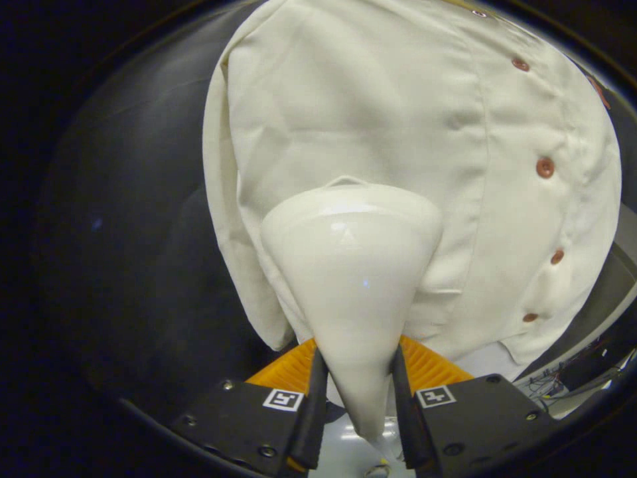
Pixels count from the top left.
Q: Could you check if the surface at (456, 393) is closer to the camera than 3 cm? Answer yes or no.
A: No.
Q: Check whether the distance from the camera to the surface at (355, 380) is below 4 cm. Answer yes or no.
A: No.
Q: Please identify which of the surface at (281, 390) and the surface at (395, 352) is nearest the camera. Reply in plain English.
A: Of the surface at (281, 390) and the surface at (395, 352), nearest the camera position is the surface at (281, 390).
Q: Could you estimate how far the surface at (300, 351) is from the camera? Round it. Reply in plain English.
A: The surface at (300, 351) sits 11 cm from the camera.
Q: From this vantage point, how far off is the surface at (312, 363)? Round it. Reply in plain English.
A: Seen from the camera, the surface at (312, 363) lies at a depth of 10 cm.
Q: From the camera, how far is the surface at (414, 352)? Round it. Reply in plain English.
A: The surface at (414, 352) lies at roughly 10 cm from the camera.
